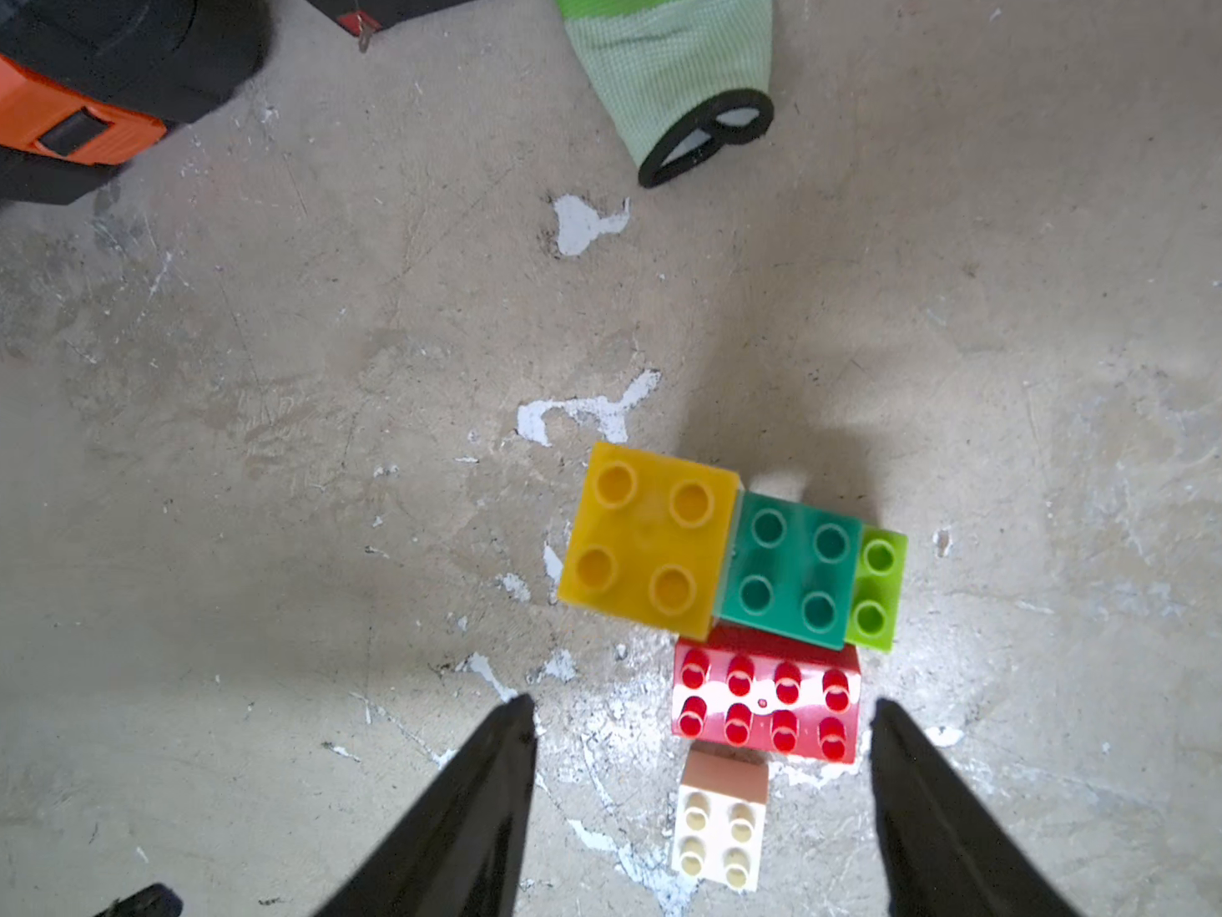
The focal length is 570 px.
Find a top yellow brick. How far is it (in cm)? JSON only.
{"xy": [642, 570], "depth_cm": 11.5}
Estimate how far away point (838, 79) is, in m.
0.192
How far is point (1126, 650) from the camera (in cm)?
19.0
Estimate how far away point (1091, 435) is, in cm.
18.7
